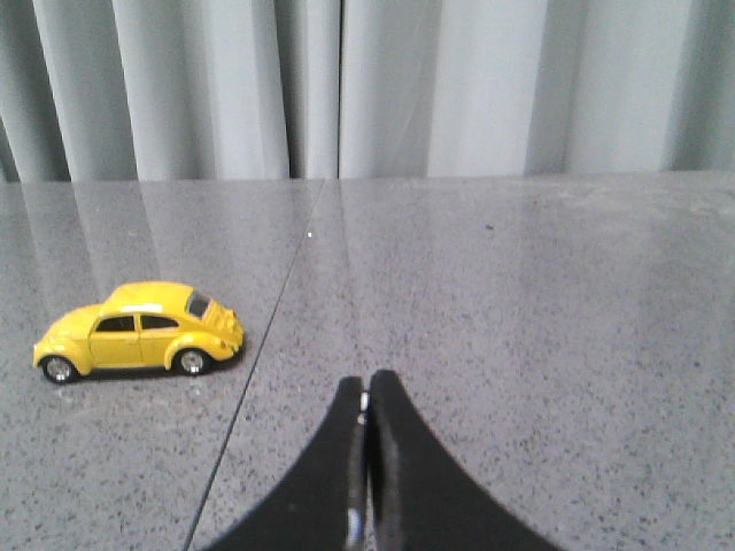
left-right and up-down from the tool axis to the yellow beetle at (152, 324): left 11.4 cm and down 6.3 cm
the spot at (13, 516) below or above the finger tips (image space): below
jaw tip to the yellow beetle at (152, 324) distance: 21.1 cm
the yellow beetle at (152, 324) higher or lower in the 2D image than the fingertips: higher
